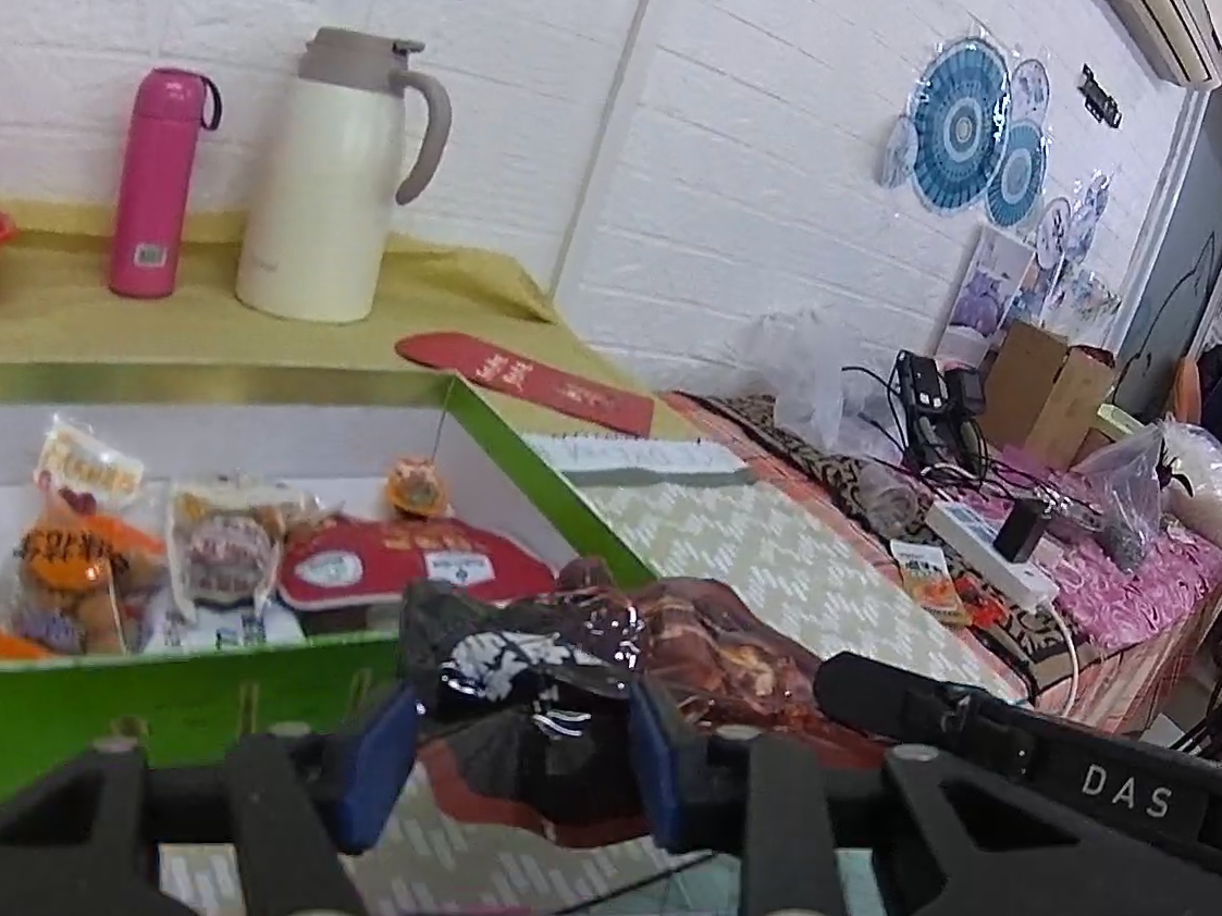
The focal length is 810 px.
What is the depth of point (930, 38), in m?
1.006
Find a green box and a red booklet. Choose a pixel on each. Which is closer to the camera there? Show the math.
Green box: pixel (147, 702), depth: about 20.7 cm
Red booklet: pixel (539, 381), depth: about 69.3 cm
Comparison: 20.7 < 69.3
Closer: green box
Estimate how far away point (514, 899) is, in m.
0.248
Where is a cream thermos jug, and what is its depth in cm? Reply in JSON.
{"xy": [332, 180], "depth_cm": 62.6}
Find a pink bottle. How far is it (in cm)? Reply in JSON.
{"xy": [158, 185], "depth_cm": 58.1}
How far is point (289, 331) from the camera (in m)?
0.644
